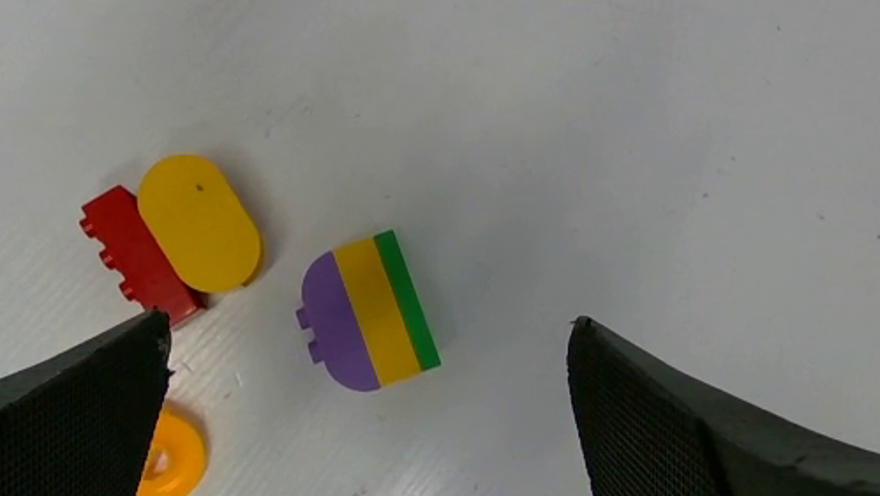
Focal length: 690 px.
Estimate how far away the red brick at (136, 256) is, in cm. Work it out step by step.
Physical size ≈ 6.3 cm
Edges: (97, 198), (180, 321)
Size in the image = √((180 - 97)² + (321 - 198)²) = 148 px
Depth = focal length × physical size / size in the image = 690 × 6.3 / 148 = 29.4 cm
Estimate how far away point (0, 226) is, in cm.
31.4
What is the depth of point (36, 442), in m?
0.095
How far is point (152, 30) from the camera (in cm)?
33.1
